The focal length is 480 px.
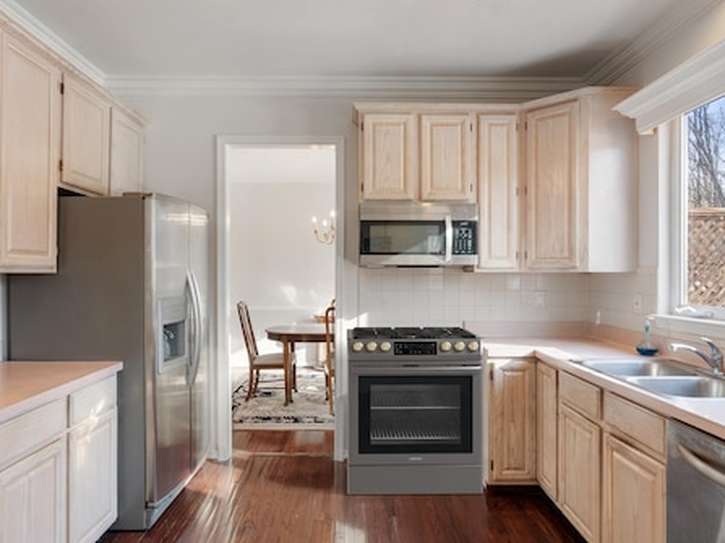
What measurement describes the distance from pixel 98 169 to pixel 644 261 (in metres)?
3.19

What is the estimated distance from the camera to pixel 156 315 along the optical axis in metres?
2.45

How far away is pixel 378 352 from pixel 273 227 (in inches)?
176

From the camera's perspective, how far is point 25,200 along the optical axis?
2.12 metres

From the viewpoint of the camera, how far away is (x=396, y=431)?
2883mm

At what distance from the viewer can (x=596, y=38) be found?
2.79 m

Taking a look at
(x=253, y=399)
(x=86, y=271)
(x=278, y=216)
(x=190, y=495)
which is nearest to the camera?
(x=86, y=271)

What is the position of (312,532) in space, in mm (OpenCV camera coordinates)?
(-260, 1338, 2440)

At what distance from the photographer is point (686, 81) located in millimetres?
2191

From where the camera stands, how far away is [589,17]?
255cm

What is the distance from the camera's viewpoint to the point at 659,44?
2663mm

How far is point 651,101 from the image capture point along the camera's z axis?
247 cm

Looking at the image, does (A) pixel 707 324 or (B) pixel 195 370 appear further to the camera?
(B) pixel 195 370

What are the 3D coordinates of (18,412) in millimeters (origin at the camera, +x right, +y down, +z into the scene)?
(-1214, 498, 1671)

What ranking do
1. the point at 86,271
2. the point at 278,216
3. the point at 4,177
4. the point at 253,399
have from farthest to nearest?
1. the point at 278,216
2. the point at 253,399
3. the point at 86,271
4. the point at 4,177

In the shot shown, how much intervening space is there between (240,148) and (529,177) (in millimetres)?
2022

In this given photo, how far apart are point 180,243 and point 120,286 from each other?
1.49 feet

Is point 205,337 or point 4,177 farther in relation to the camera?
point 205,337

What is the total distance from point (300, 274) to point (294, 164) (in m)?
1.69

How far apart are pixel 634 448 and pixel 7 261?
8.71 ft

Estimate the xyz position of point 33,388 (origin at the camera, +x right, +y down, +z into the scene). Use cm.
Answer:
(-129, 46, 185)

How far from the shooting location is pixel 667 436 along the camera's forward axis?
5.36 ft

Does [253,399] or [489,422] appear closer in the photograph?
[489,422]
